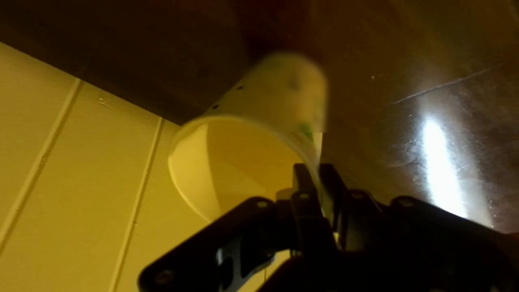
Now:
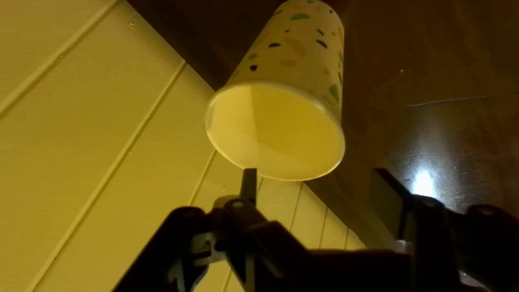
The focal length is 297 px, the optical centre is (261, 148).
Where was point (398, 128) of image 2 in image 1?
[387, 124]
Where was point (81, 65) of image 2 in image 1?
[65, 159]
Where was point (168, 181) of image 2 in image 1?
[181, 235]
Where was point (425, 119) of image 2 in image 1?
[410, 110]
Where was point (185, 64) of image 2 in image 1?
[163, 120]
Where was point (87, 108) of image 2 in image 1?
[83, 197]
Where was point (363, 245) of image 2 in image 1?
hidden
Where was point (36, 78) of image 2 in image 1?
[26, 188]
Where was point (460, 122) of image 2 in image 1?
[445, 106]
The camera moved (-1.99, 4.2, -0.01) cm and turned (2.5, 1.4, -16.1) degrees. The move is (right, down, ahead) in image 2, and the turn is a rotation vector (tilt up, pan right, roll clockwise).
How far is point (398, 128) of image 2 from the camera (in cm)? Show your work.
Match in image 1: (387, 124)
Lens distortion: small
Corrected for the turn = (387, 124) rotated by (-2.5, -1.4, 16.1) degrees = (379, 171)
Parallax in y = 171 − 128 = 43 px
Pixels from centre = 171 − 148 = 23 px
Depth = (focal length × move down − pixels from centre × move ahead) ÷ parallax = (297 × 4.2 − 23 × (-0.01)) ÷ 43 = (1247.4 − (-0.23)) ÷ 43 = 1247.63 ÷ 43 = 29.0 cm
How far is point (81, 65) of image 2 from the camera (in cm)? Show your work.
Match in image 1: (65, 159)
Lens distortion: small
Corrected for the turn = (65, 159) rotated by (-2.5, -1.4, 16.1) degrees = (58, 115)
Parallax in y = 115 − 65 = 50 px
Pixels from centre = 115 − 148 = -33 px
Depth = (focal length × move down − pixels from centre × move ahead) ÷ parallax = (297 × 4.2 − (-33) × (-0.01)) ÷ 50 = (1247.4 − 0.33) ÷ 50 = 1247.07 ÷ 50 = 24.9 cm
